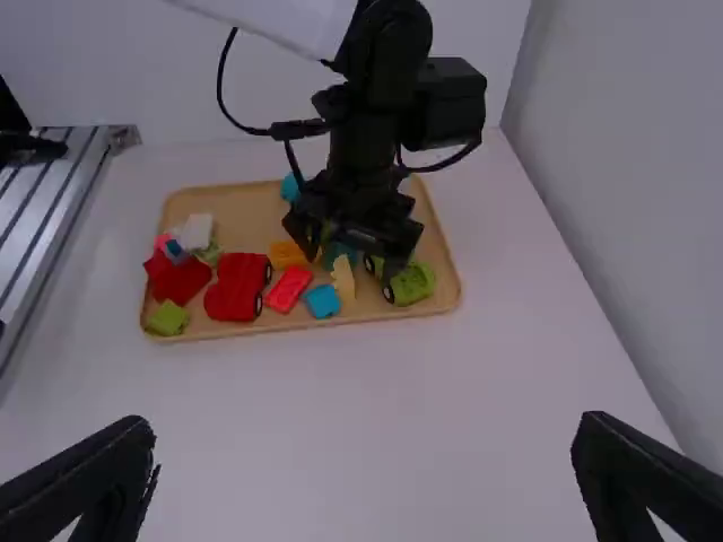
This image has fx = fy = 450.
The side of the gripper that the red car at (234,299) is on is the left.
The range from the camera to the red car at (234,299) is fifty centimetres.
